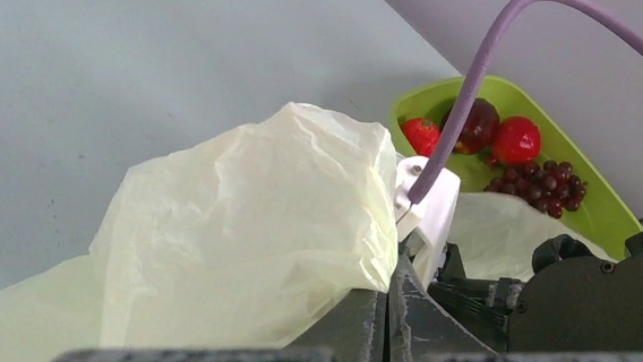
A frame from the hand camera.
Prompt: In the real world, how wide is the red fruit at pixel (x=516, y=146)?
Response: Around 0.066 meters across.

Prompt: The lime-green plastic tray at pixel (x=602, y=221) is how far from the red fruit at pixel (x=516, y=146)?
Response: About 0.165 meters.

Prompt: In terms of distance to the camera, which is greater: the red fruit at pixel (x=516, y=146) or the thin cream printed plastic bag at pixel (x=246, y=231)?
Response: The red fruit lies farther out.

